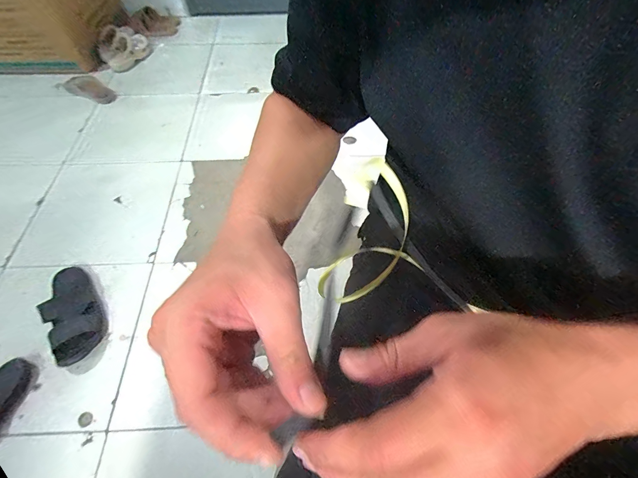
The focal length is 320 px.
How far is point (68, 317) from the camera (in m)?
0.73
